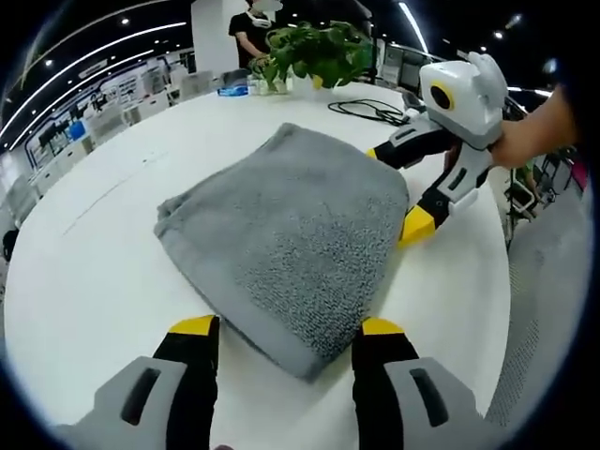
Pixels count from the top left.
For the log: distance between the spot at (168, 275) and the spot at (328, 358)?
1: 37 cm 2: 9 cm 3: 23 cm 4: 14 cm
4
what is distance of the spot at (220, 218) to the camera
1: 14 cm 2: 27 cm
1
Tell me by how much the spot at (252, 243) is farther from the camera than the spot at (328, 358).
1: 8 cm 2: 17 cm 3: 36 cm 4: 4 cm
4
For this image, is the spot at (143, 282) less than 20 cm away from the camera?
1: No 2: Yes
2
